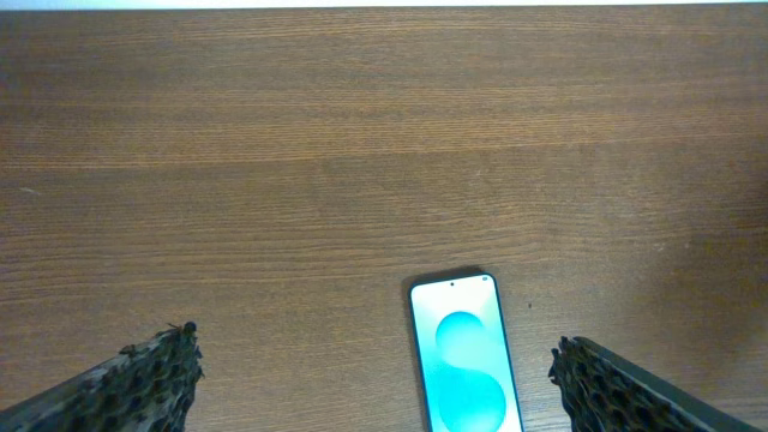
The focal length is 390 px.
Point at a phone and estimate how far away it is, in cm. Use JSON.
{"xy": [468, 377], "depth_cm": 31.8}
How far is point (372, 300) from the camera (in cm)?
33.0
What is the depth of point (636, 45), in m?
0.394
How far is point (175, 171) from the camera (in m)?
0.333
